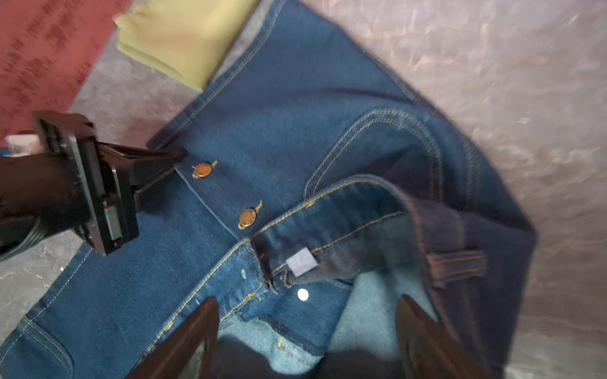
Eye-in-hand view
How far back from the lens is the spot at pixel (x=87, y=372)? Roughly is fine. 0.23 metres.
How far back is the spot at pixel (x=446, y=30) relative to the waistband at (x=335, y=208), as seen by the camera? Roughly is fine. 0.04 metres.
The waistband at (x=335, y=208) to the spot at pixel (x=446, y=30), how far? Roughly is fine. 0.21 metres.
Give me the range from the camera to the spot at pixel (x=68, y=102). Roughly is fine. 0.40 metres.
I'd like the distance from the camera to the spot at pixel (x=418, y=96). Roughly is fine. 0.21 metres.
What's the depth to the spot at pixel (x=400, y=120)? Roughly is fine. 0.19 metres.
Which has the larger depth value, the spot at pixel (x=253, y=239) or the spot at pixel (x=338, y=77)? The spot at pixel (x=338, y=77).
